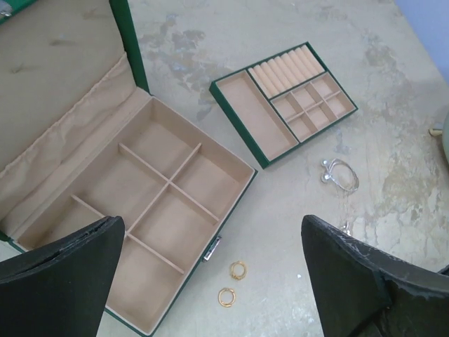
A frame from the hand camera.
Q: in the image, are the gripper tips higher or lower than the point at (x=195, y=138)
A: lower
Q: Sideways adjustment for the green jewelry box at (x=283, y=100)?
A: 10.3 centimeters right
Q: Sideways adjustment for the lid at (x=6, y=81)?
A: 15.8 centimeters left
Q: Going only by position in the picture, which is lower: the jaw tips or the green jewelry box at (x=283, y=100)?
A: the jaw tips
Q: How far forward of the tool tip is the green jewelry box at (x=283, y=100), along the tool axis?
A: 35.3 centimeters
